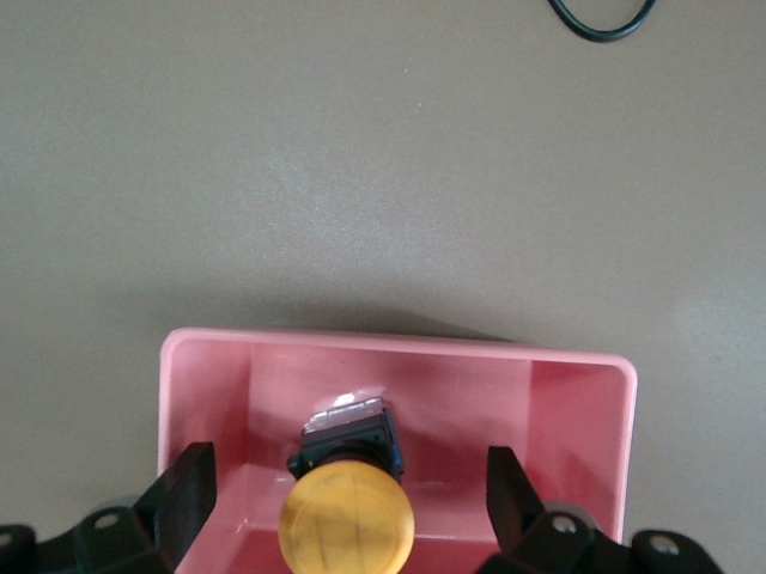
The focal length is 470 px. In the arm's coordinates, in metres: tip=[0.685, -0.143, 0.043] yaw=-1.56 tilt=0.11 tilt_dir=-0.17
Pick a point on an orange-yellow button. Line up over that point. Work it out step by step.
Orange-yellow button: pixel (346, 519)
Where the gripper would land: (355, 457)
Gap right in the image ~ -0.001 m
Gap up in the image ~ -0.004 m
Image right, in the arm's axes = (cos(yaw), sin(yaw)) = (cos(-1.56), sin(-1.56)) = (0.011, -1.000)
Image up, in the arm's axes = (-sin(yaw), cos(yaw)) = (1.000, 0.011)
Move = gap right * image right + gap up * image up = -0.001 * (0.011, -1.000) + (-0.004) * (1.000, 0.011) = (-0.004, 0.001) m
Goal = tip + move = (0.685, -0.143) + (-0.004, 0.001) = (0.681, -0.142) m
Length of the move = sqrt((-0.004)**2 + 0.001**2) = 0.004 m
Already lined up (within 0.02 m)? 0.004 < 0.02, so yes
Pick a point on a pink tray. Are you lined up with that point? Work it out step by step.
Pink tray: pixel (394, 349)
Where the gripper would land: (355, 457)
Gap right in the image ~ 0.013 m
Gap up in the image ~ 0.041 m
Image right, in the arm's axes = (cos(yaw), sin(yaw)) = (cos(-1.56), sin(-1.56)) = (0.011, -1.000)
Image up, in the arm's axes = (-sin(yaw), cos(yaw)) = (1.000, 0.011)
Move = gap right * image right + gap up * image up = 0.013 * (0.011, -1.000) + 0.041 * (1.000, 0.011) = (0.041, -0.013) m
Goal = tip + move = (0.685, -0.143) + (0.041, -0.013) = (0.726, -0.156) m
Length of the move = sqrt(0.041**2 + (-0.013)**2) = 0.043 m
Lined up (within 0.02 m)? 0.043 >= 0.02, so no
